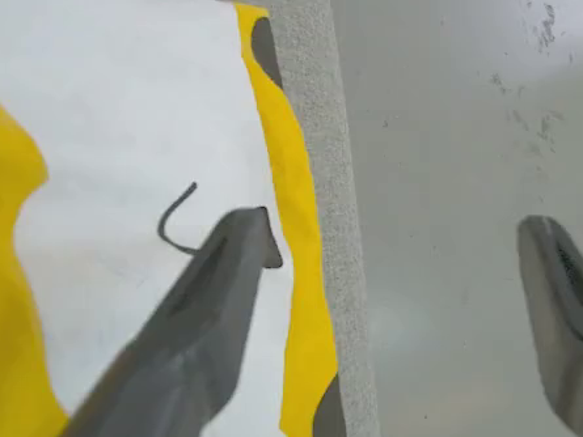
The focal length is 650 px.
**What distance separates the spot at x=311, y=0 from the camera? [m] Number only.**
0.251

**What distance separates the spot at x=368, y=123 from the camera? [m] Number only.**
0.805

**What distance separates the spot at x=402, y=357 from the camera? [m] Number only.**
0.772

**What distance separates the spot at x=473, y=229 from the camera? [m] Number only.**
0.910

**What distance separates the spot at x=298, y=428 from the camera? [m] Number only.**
0.215

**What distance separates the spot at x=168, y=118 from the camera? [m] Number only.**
0.189

